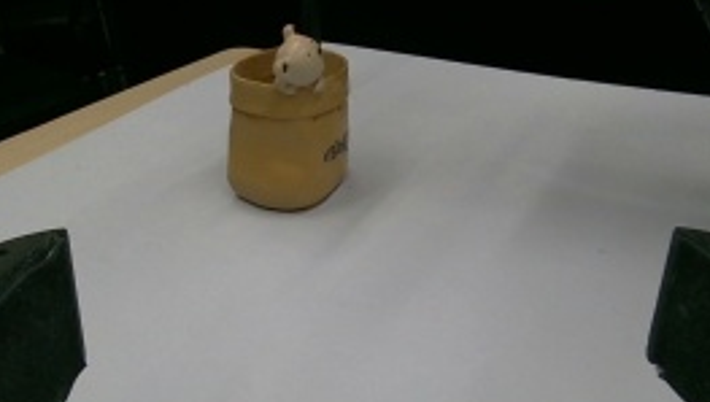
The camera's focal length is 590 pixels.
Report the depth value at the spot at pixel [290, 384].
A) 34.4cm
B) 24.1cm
B

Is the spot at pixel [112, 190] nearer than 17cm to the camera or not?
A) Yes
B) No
B

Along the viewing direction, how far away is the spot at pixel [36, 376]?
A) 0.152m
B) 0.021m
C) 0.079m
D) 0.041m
C

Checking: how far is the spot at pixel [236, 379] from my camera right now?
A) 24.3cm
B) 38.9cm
A

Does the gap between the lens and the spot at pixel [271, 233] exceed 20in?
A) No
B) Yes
A

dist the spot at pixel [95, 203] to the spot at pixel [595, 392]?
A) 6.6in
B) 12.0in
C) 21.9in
B

